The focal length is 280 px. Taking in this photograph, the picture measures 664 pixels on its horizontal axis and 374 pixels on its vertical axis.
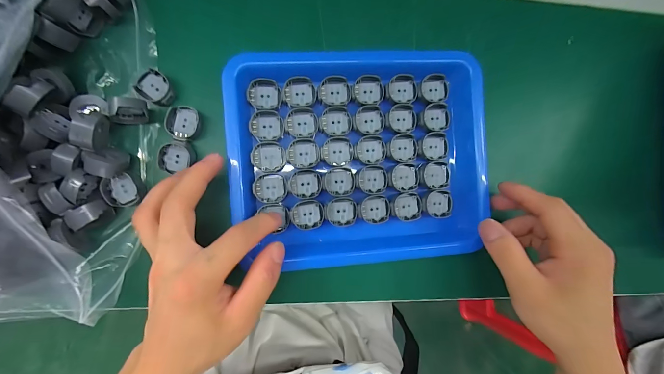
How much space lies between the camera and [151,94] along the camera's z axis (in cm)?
23.3

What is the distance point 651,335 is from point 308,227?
69.2 cm

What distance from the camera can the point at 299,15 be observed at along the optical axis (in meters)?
0.26

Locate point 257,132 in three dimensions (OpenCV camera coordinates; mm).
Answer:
(-64, -47, 242)

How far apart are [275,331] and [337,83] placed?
28.1 centimetres

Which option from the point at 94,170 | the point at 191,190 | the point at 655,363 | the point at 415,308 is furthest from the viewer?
the point at 415,308

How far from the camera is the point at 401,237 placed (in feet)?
0.83

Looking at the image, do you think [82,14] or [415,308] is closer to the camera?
[82,14]

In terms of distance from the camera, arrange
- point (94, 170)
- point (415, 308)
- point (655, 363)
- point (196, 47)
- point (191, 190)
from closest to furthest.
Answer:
point (191, 190) → point (94, 170) → point (196, 47) → point (655, 363) → point (415, 308)

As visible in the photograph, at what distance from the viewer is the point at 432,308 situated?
3.421ft

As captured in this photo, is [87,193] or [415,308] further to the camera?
[415,308]

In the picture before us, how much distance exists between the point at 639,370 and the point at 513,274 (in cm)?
59.5

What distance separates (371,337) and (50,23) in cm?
44.8

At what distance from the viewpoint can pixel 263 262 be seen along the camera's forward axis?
0.665ft

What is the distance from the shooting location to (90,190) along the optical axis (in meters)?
0.23

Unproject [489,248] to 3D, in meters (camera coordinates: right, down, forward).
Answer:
(0.127, 0.050, 0.228)

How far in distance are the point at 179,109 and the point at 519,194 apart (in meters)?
0.29

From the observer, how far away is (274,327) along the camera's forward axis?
1.094 ft

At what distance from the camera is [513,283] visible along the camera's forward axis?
215 millimetres

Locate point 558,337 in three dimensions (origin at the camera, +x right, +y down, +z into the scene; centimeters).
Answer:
(15.9, 10.6, 19.8)

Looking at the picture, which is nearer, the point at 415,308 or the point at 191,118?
the point at 191,118

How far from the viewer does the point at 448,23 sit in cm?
36.9
